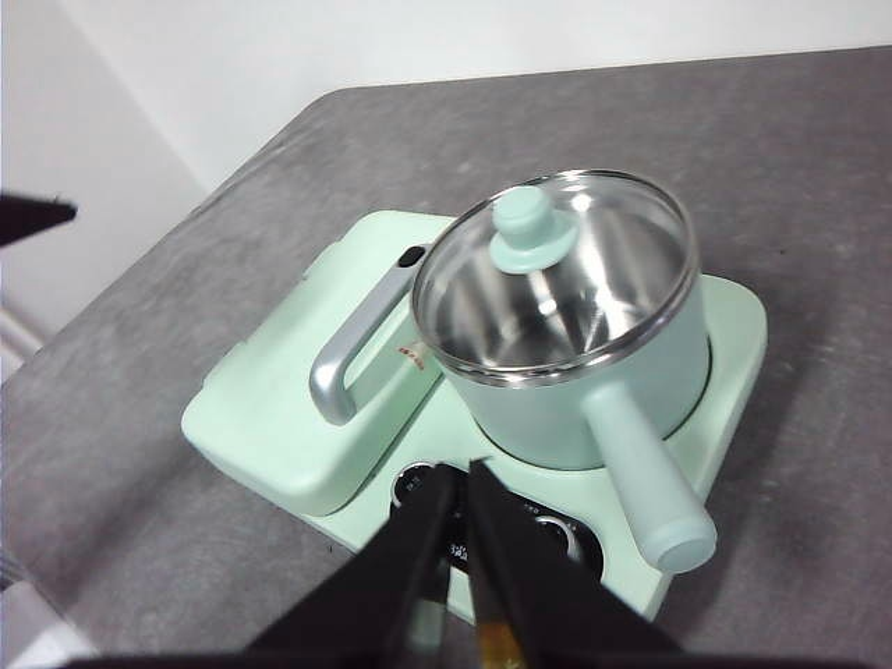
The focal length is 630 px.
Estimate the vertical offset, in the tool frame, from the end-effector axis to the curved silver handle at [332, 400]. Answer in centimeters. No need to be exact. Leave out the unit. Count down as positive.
+11
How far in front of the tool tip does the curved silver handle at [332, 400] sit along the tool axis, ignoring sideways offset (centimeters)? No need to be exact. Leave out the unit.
24
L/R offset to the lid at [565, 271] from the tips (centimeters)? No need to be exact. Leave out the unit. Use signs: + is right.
+6
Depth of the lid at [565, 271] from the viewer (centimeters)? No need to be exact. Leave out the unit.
32
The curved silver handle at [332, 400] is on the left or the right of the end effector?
left
